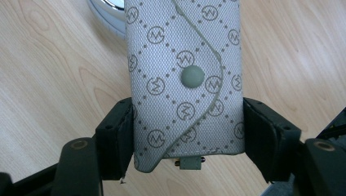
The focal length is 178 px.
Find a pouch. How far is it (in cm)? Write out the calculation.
Location: (184, 82)
Endpoints: (132, 86), (241, 82)
Size in pixels = sqrt((241 - 132)**2 + (86 - 82)**2) = 109 px
Actual size ~ 5.3 cm
Distance from the camera = focal length * actual size / size in pixels = 178 * 5.3 / 109 = 8.7 cm
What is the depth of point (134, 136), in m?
0.087
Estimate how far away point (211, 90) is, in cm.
8.4
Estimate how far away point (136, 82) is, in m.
0.085
